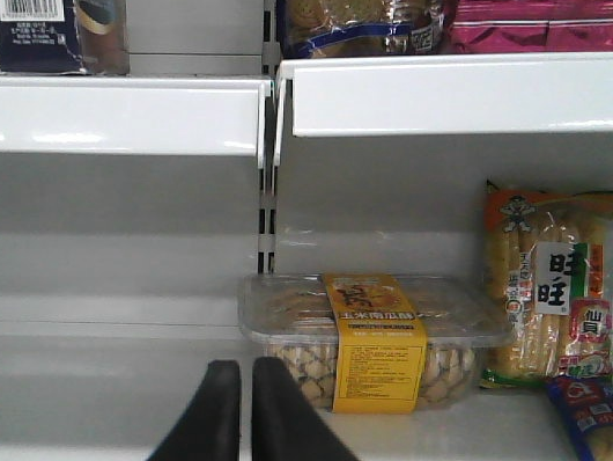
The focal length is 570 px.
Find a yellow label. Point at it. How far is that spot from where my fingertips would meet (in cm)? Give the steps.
Where the fingertips would meet: at (246, 401), depth ≈ 12.0 cm
Yellow label: at (373, 339), depth ≈ 48.6 cm
Forward = object depth - fingertip depth = 48.6 - 12.0 = 36.6 cm
Right of the fingertips ≈ 10.7 cm
Down from the fingertips ≈ 3.9 cm
Straight-line distance = √(forward² + right² + down²) = √(36.6² + 10.7² + 3.9²) = 38.3 cm
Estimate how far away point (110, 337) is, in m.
0.674
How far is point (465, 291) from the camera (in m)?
0.594
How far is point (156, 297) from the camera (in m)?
0.660
